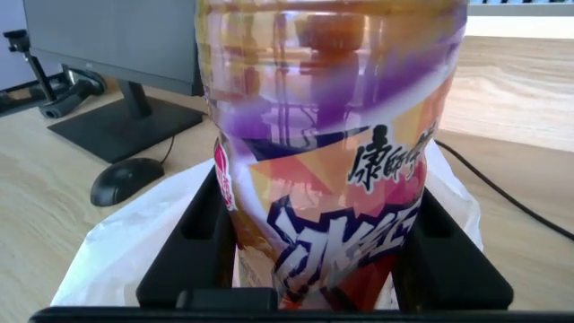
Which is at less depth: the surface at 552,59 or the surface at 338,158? surface at 338,158
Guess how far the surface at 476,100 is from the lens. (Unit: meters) 0.406
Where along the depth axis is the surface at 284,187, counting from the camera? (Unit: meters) 0.068
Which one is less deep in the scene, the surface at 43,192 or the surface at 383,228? surface at 383,228
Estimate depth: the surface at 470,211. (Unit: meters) 0.187
